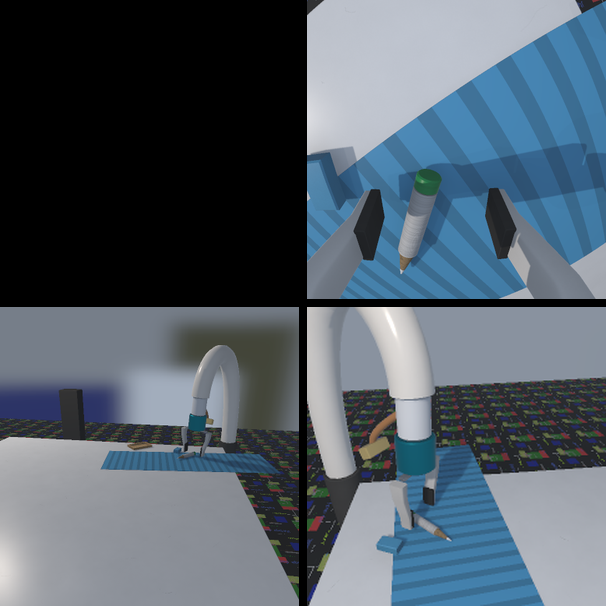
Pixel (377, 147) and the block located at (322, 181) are 48 millimetres apart.
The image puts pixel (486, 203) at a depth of 160 millimetres.
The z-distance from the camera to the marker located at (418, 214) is 141 millimetres.
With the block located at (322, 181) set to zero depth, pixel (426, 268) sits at 56 millimetres.
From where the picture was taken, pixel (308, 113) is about 129 millimetres away.
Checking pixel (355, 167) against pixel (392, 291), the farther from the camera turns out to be pixel (392, 291).
